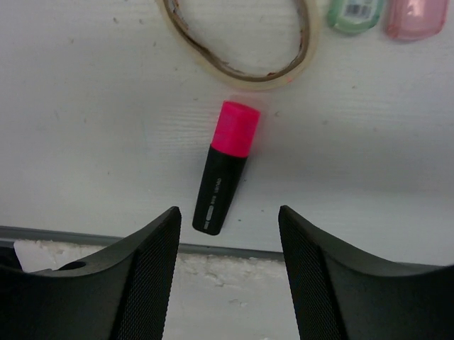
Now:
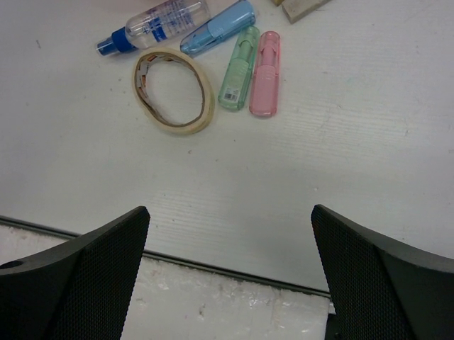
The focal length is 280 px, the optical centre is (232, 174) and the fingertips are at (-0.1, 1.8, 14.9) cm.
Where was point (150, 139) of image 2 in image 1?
[207, 103]
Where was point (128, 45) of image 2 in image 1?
out of view
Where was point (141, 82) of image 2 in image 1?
[173, 2]
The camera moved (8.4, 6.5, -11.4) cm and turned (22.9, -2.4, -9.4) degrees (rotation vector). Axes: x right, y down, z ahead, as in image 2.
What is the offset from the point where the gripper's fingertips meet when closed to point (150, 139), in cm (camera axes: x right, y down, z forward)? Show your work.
In image 1: (207, 103)
Lens distortion: small
With the camera's turn undone = (207, 103) rotated by (-22.9, 2.4, 9.4) degrees = (222, 214)
Disparity in y = 214 - 139 = 75 px
Pixels from centre = 214 - 174 = 40 px
Depth = (focal length × move down - pixels from centre × move ahead) / disparity = (280 × 6.5 - 40 × (-11.4)) / 75 = (1820 - (-456)) / 75 = 2276 / 75 = 30.3 cm
Right of the camera = (x - centre x) × depth / focal length = (150 - 232) × 30.3 / 280 = -8.9 cm
Down from the camera = (y - centre y) × depth / focal length = (139 - 174) × 30.3 / 280 = -3.8 cm
Offset = (right, down, depth) - fingertips = (-8.9, -3.8, 30.3) - (-0.1, 1.8, 14.9) = (-8.8, -5.6, 15.4) cm
Between the fingers? no
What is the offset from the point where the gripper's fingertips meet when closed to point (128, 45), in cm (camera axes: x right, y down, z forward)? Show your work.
In image 1: out of view, so can't triangulate
Estimated depth ≈ 30.0 cm
Right of the camera ≈ -11.3 cm
Down from the camera ≈ -14.0 cm
Offset = (right, down, depth) - fingertips = (-11.3, -14.0, 30.0) - (-0.1, 1.8, 14.9) = (-11.2, -15.8, 15.1) cm
Between the fingers? no
